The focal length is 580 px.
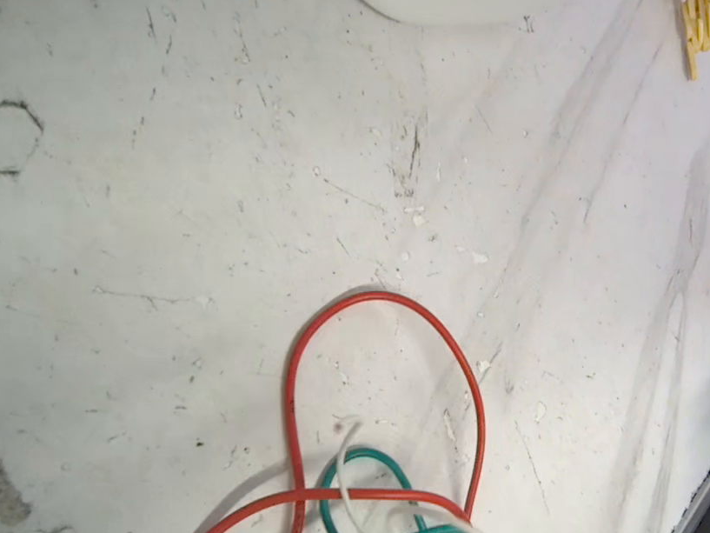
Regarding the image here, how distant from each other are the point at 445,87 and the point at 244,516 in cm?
19.5

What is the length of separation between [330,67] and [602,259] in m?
0.180

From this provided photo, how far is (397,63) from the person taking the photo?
26.8cm

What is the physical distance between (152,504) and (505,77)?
0.248 metres

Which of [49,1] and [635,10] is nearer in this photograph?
[49,1]

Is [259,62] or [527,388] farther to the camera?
[527,388]

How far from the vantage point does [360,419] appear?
20.9cm

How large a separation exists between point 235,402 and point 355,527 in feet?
0.190

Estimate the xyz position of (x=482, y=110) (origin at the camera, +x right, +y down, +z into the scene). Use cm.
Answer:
(6.4, -6.9, 29.3)

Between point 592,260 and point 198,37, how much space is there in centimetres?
21.7

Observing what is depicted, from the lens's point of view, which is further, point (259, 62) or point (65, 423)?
point (259, 62)

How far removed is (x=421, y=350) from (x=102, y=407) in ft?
0.370

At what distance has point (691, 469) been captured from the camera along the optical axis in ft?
1.056

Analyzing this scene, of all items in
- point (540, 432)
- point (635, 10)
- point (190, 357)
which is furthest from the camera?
point (635, 10)

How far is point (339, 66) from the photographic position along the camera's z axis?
0.249 meters

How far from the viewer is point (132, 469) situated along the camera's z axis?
16.7 cm

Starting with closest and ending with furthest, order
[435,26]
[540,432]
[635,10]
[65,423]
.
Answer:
[65,423] < [540,432] < [435,26] < [635,10]

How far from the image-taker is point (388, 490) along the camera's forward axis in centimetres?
20.1

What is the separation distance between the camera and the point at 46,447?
15.9 cm

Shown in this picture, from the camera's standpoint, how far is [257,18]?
23.3 cm

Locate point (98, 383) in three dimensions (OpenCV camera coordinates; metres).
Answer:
(-0.067, 0.031, 0.170)

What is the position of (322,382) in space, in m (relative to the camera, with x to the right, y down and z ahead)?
(-0.010, 0.038, 0.205)

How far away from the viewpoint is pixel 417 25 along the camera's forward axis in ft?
0.924
